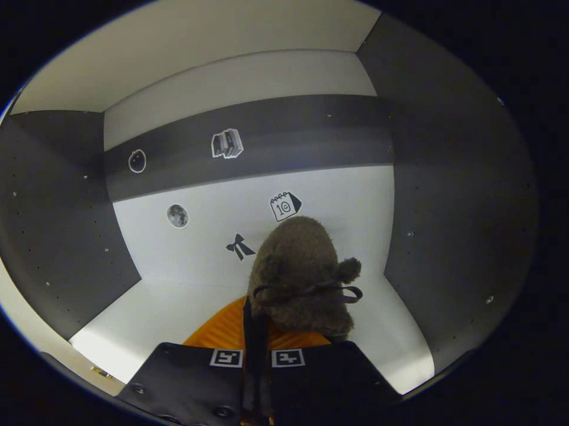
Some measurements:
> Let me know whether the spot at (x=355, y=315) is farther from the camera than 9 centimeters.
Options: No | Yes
Yes
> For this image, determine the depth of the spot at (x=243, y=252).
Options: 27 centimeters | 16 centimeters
27 centimeters
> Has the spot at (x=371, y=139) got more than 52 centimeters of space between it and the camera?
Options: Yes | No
No
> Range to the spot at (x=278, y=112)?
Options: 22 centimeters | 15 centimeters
22 centimeters
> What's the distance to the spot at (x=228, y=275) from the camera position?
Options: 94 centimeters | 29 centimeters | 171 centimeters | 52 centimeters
29 centimeters
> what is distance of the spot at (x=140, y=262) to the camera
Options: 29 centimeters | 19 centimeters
29 centimeters
